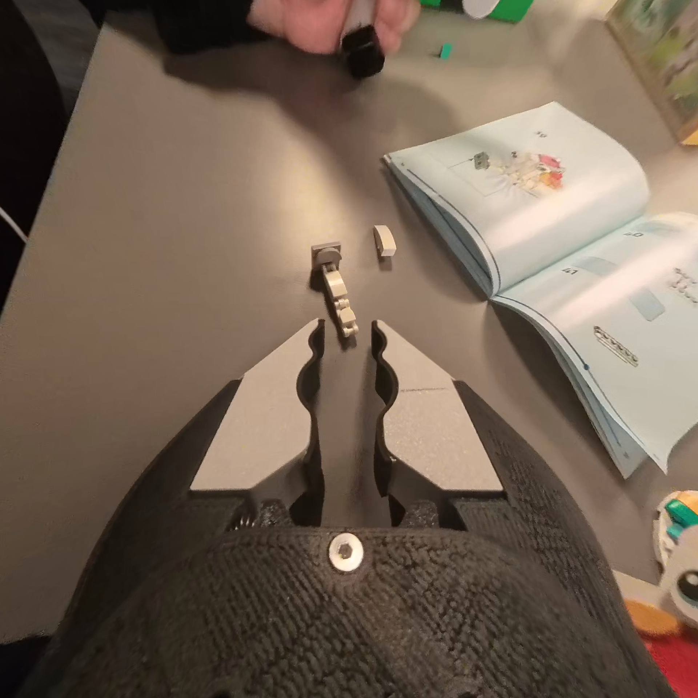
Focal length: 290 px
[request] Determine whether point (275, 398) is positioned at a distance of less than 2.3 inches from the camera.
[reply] nope
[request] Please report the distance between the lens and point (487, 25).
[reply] 11.5 inches
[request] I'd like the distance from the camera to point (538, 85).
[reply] 10.7 inches
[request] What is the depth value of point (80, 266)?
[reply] 5.9 inches
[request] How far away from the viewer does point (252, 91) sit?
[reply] 8.3 inches
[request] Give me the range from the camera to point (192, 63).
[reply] 8.3 inches
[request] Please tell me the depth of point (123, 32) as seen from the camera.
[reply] 8.2 inches
